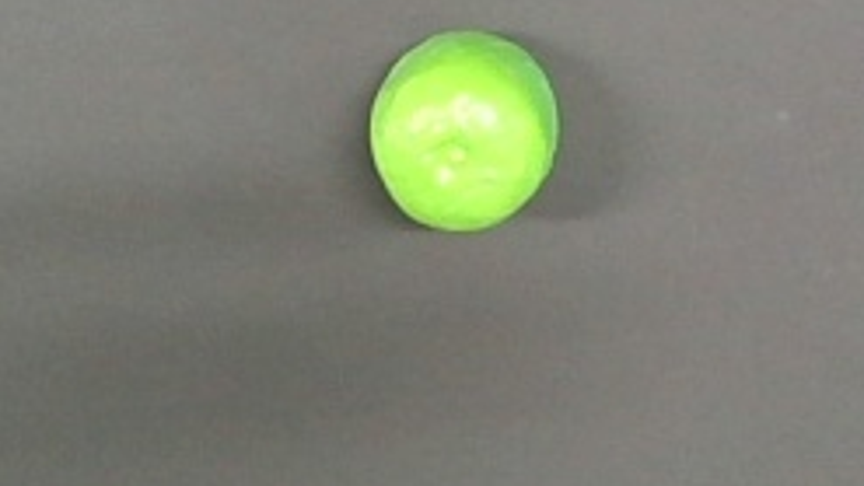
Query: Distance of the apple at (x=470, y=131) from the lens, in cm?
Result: 52.3 cm
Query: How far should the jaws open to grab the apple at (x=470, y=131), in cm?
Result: 7.6 cm
